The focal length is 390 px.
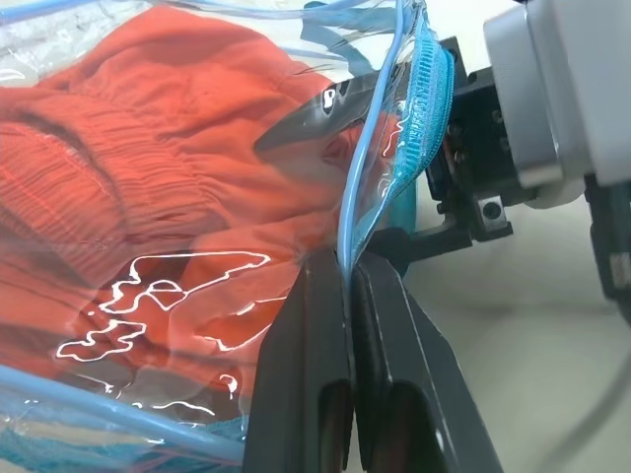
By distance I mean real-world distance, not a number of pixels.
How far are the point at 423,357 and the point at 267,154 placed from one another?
117 mm

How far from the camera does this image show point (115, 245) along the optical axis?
131mm

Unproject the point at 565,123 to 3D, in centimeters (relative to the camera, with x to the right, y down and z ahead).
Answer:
(6.0, -2.8, 9.2)

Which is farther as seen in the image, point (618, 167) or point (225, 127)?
point (225, 127)

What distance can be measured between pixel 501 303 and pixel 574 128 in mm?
112

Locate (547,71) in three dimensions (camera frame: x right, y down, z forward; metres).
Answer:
(0.056, -0.040, 0.092)

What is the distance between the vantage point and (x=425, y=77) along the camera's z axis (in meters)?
0.104

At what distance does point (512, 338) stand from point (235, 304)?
13.0 cm

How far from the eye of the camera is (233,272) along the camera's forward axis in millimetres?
125

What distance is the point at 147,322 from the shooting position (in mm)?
114

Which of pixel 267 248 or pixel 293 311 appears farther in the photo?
pixel 267 248

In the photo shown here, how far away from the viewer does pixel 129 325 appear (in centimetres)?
11.5

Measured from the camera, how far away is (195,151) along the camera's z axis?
0.470 ft

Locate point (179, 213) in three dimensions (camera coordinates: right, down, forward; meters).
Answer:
(-0.046, -0.008, 0.133)

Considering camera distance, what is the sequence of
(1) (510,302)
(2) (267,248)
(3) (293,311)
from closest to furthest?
(3) (293,311)
(2) (267,248)
(1) (510,302)

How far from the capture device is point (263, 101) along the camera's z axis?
16.3cm

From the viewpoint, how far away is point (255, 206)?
0.144 meters

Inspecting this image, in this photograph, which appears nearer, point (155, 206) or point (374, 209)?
point (374, 209)

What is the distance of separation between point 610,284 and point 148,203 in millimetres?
153

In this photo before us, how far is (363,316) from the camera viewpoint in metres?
0.069

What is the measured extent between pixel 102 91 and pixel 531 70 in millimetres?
157

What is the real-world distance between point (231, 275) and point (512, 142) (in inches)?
3.54

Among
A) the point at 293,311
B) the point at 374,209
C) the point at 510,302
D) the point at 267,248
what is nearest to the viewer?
the point at 293,311
